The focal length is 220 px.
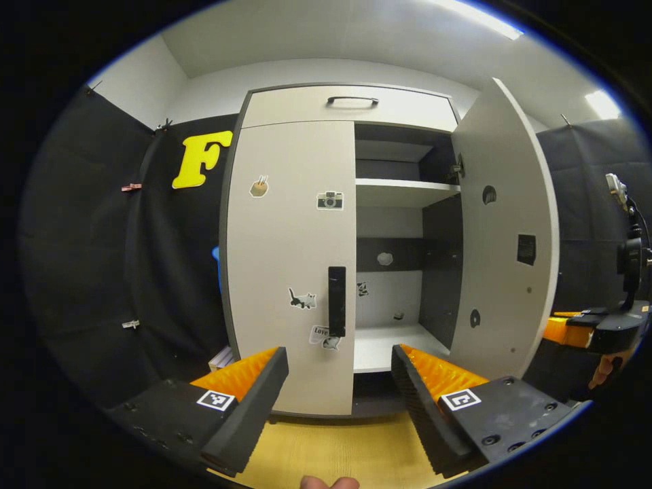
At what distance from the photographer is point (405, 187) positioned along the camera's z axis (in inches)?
16.91

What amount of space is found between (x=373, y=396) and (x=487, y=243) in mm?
612

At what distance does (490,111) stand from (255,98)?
0.52m

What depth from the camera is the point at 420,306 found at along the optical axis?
69.2 cm

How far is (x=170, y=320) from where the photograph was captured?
76.7 cm

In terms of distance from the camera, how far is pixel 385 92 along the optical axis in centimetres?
39.6

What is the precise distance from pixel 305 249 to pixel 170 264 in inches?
29.42

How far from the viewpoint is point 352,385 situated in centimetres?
40.0

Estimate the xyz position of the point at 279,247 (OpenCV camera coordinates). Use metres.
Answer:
(-0.087, 0.006, 0.400)

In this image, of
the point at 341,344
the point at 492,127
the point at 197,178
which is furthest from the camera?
the point at 197,178

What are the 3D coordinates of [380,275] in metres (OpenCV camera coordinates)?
(0.181, 0.116, 0.696)

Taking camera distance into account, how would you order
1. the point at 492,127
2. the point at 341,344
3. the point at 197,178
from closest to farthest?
the point at 492,127 < the point at 341,344 < the point at 197,178

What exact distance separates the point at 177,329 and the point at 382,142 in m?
1.16

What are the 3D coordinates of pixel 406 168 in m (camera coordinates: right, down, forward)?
(0.276, -0.305, 0.678)

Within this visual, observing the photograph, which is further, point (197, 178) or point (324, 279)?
point (197, 178)

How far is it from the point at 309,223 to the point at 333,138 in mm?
208

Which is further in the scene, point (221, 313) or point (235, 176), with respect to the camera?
point (221, 313)

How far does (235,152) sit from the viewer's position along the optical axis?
40.6 cm

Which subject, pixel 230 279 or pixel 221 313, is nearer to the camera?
pixel 230 279

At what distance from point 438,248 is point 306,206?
0.40 m

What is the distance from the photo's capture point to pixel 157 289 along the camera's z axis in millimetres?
757

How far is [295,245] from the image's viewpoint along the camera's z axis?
0.40 meters

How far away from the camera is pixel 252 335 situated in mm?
406
